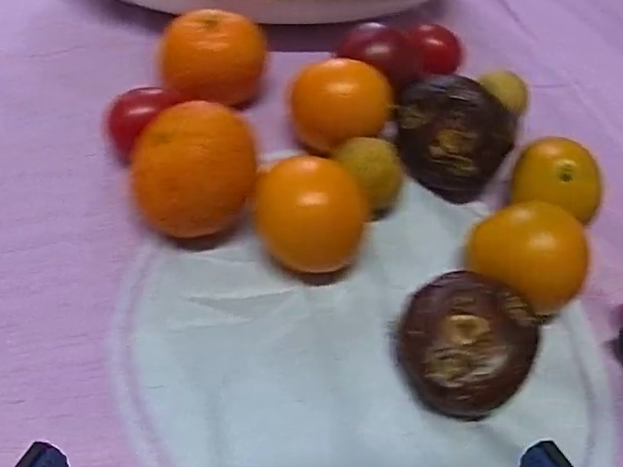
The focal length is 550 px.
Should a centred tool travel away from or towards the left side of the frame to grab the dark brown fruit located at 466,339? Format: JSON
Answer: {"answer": "away from"}
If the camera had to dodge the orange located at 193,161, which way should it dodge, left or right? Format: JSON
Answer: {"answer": "right"}
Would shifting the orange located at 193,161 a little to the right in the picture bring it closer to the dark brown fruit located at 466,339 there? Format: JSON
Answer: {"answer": "yes"}
